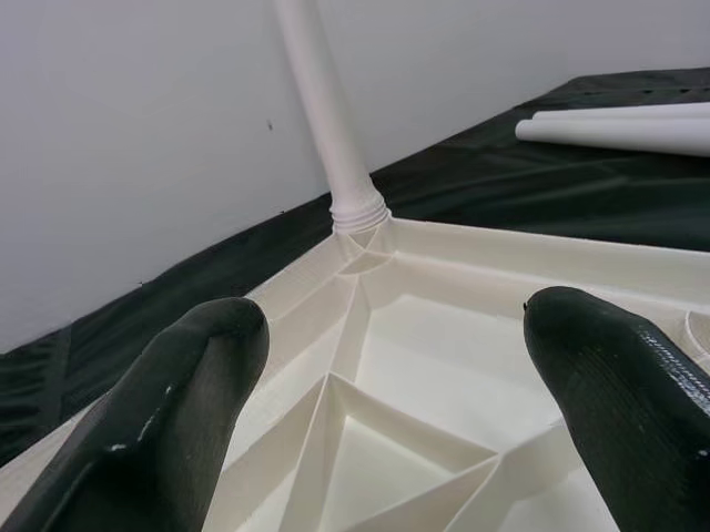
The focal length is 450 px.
Q: What's the distance to the spot at pixel (310, 415) from the camera position, in metres?
A: The depth is 0.249 meters.
Q: Estimate depth: the spot at pixel (454, 480). Report lengths in metres.
A: That's 0.189 meters.
Q: Taking the spot at pixel (172, 388) as the reference, how far behind it is the spot at pixel (388, 369) in depth, in metres?
A: Around 0.235 meters, I think.
Q: Guess how far the spot at pixel (590, 427) is from the lens. Report lengths in metres.
A: Approximately 0.078 meters.
Q: For this image, determine the depth of the spot at pixel (597, 159). Report lengths in metres.
A: Maybe 0.483 meters.
Q: Has the spot at pixel (184, 397) got more than 0.1 meters of space between it and the camera?
A: no
